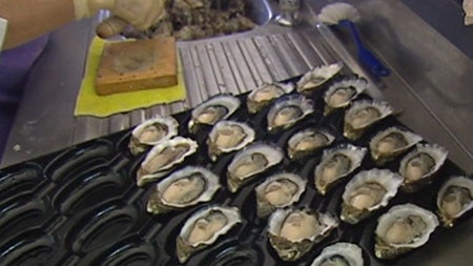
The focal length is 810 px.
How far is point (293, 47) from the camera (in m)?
1.40
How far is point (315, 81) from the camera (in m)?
1.24
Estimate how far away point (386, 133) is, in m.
1.11
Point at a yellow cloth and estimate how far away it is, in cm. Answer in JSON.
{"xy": [120, 99], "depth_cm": 129.1}
